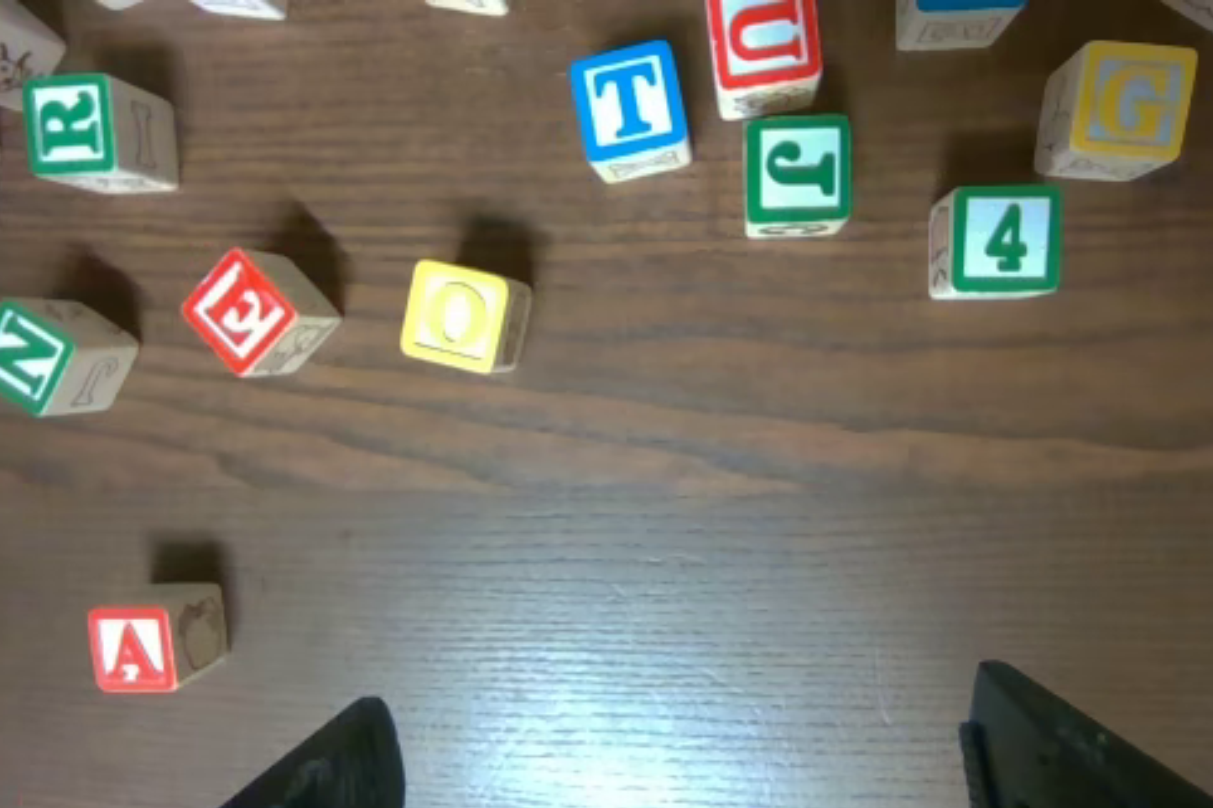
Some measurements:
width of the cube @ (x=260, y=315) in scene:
3.9 cm.
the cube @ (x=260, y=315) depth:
25.6 cm.
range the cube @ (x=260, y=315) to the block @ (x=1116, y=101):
25.9 cm.
